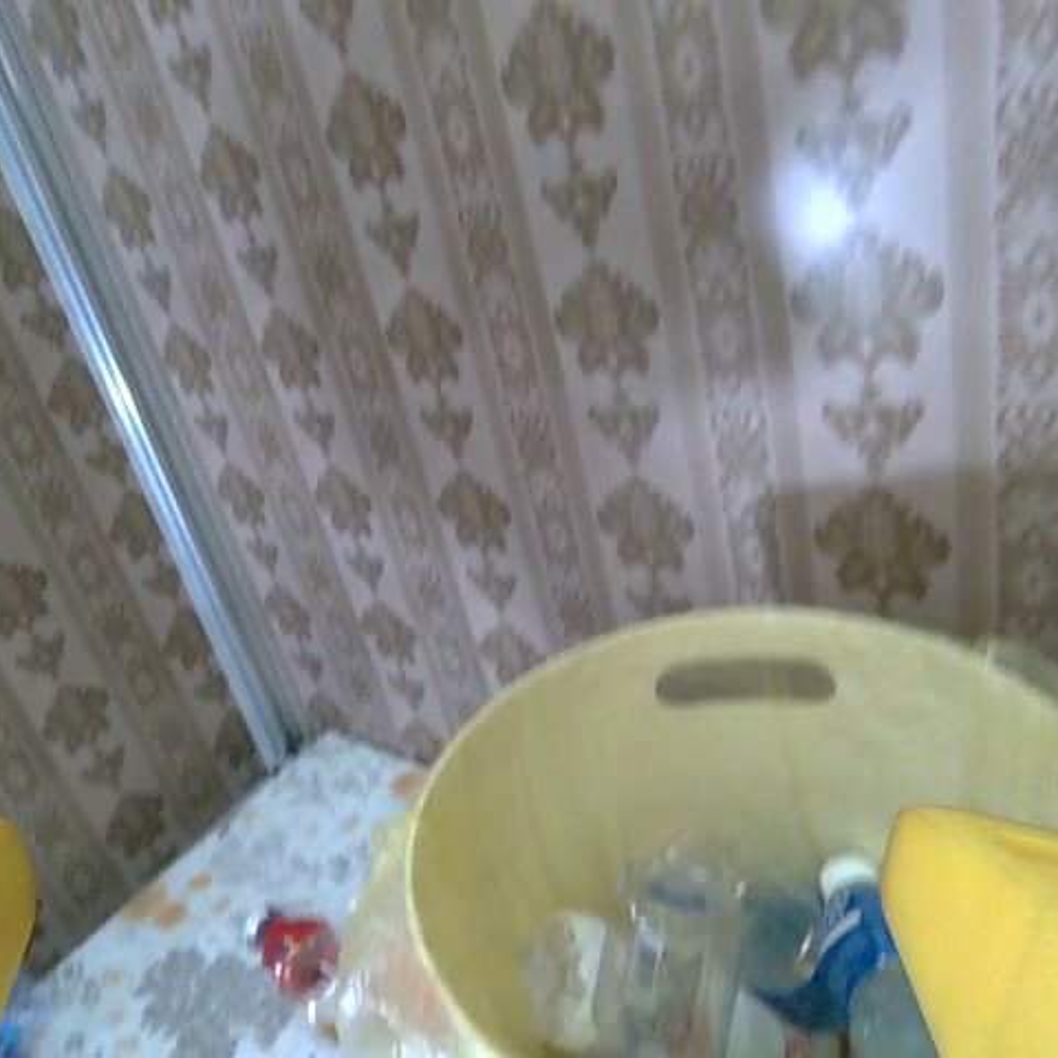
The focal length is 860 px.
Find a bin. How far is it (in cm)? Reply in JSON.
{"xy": [781, 728], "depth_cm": 45.1}
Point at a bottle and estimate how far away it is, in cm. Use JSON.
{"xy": [860, 964], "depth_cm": 38.5}
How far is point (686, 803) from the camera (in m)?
0.468
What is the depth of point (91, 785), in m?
0.832
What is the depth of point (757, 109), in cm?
39.7
